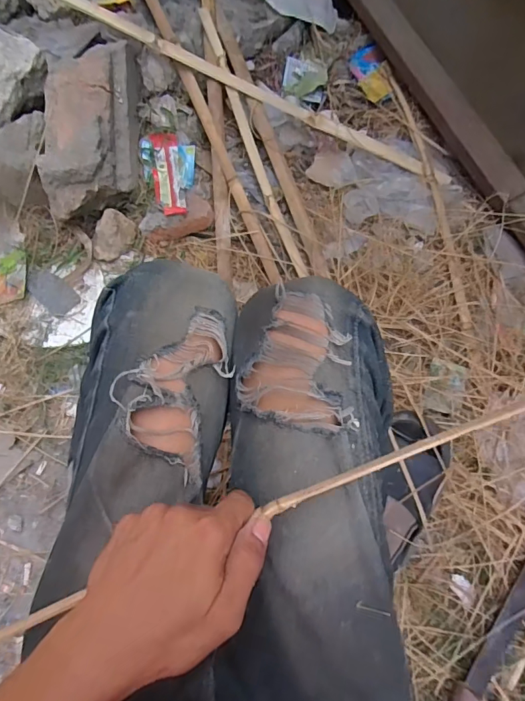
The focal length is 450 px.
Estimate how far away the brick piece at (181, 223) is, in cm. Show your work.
Edges: (143, 235), (211, 204)
True span ~ 14.6 cm
Apparent span = sqrt((211 - 143)**2 + (235 - 204)**2) = 75 px
Depth = focal length * true span / apparent span = 450 * 14.6 / 75 = 87.6 cm
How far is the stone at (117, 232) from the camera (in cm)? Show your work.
Edges: (110, 208), (110, 262)
True span ~ 10.4 cm
Apparent span = 262 - 208 = 54 px
Depth = focal length * true span / apparent span = 450 * 10.4 / 54 = 86.7 cm
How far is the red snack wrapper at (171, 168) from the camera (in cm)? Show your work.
Edges: (167, 131), (167, 216)
True span ~ 16.9 cm
Apparent span = 216 - 131 = 85 px
Depth = focal length * true span / apparent span = 450 * 16.9 / 85 = 89.5 cm
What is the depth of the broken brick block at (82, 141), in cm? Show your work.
Edges: (89, 49), (87, 215)
True span ~ 30.9 cm
Apparent span = sqrt((89 - 87)**2 + (215 - 49)**2) = 166 px
Depth = focal length * true span / apparent span = 450 * 30.9 / 166 = 83.8 cm
